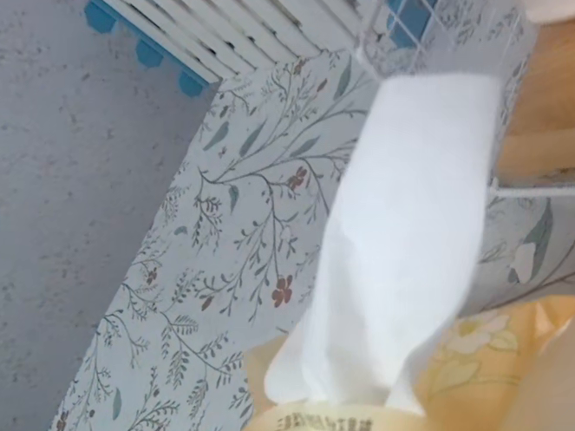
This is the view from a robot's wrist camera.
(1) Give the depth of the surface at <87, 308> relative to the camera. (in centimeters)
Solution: roughly 62.1 cm
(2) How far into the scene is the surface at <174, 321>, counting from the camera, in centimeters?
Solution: roughly 42.5 cm
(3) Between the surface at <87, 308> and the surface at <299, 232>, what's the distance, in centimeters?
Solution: roughly 33.8 cm
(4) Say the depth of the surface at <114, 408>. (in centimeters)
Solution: roughly 43.3 cm
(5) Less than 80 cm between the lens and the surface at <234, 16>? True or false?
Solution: true
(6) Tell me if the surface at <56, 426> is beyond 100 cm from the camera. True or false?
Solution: false
